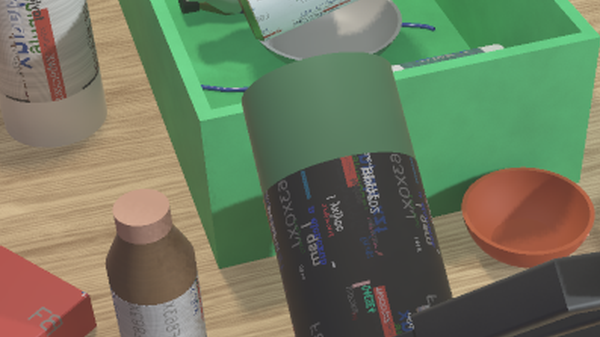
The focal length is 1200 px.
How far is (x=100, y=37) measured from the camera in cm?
100.0

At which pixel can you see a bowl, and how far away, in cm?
(528, 215), 80.0 cm

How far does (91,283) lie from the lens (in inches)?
30.57

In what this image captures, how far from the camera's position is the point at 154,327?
2.187ft

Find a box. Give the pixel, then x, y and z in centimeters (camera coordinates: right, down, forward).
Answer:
[2, 324], at (-17.5, 9.2, 71.1)

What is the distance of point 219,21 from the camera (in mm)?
1005

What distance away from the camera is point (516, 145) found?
793mm

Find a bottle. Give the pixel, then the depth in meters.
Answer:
(156, 295), 0.651 meters
